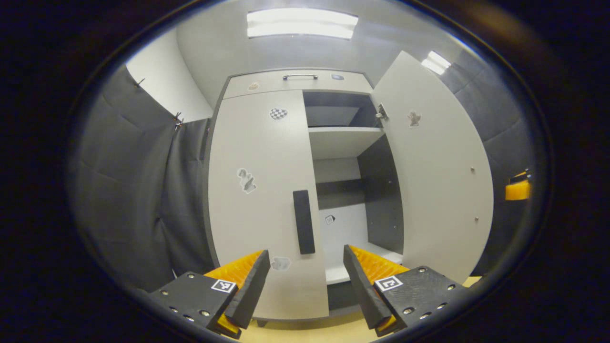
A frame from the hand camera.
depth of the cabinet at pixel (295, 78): 0.45 m.
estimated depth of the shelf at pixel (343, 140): 0.48 m.
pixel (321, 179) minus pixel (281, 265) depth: 0.37 m.
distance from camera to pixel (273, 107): 0.40 m.
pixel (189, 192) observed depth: 0.79 m.
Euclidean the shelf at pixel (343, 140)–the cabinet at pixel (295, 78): 0.31 m.
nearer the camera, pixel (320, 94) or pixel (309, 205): Pixel (309, 205).
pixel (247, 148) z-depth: 0.36 m.
